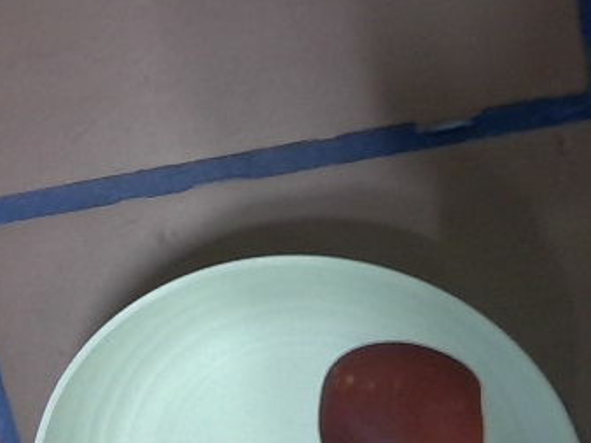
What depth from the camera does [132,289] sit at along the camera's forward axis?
0.30m

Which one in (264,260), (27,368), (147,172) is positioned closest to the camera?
(264,260)

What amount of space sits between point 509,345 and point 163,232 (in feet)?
0.42

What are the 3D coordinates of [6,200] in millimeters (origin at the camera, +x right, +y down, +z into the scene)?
(-104, -8, 298)

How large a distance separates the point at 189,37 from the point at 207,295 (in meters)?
0.09

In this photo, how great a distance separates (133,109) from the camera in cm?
28.2

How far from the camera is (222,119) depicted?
0.28 m

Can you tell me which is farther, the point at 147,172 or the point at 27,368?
the point at 27,368

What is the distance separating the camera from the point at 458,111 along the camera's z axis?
0.880ft

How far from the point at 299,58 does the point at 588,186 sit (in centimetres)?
10.7

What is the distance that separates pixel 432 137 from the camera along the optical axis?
0.27m

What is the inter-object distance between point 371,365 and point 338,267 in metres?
0.13

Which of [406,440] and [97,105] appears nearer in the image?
[406,440]

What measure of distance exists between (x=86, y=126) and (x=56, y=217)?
0.04 meters

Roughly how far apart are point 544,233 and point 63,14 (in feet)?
0.59

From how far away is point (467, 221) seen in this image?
0.28 m

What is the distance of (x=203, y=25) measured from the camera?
0.887 ft

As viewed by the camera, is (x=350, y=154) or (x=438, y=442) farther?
(x=350, y=154)

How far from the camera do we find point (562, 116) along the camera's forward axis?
0.27m

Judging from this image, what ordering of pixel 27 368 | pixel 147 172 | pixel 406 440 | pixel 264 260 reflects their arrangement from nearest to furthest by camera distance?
pixel 406 440 → pixel 264 260 → pixel 147 172 → pixel 27 368

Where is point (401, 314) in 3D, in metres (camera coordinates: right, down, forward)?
(0.037, 0.032, 0.282)

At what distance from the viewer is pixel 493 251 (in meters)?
0.28

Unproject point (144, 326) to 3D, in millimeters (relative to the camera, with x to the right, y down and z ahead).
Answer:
(-53, 37, 288)
